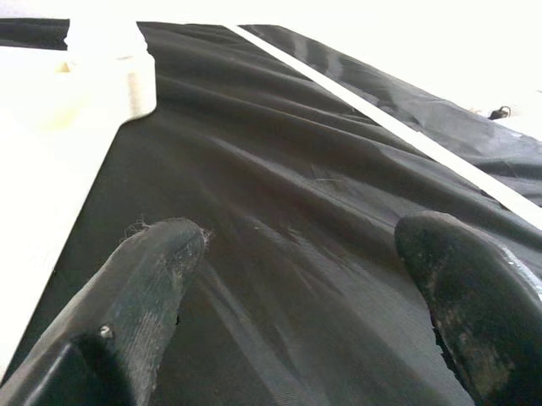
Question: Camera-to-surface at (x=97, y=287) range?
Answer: 6.0 centimetres

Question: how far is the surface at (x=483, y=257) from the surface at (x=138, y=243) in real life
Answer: 7.2 centimetres

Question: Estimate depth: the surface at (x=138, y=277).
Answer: 6.5 centimetres

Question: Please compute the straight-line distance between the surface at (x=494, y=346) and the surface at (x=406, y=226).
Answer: 3.8 centimetres

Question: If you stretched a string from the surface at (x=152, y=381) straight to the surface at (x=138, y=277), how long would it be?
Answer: 2.2 centimetres

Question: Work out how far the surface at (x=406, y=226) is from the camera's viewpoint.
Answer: 9.6 centimetres

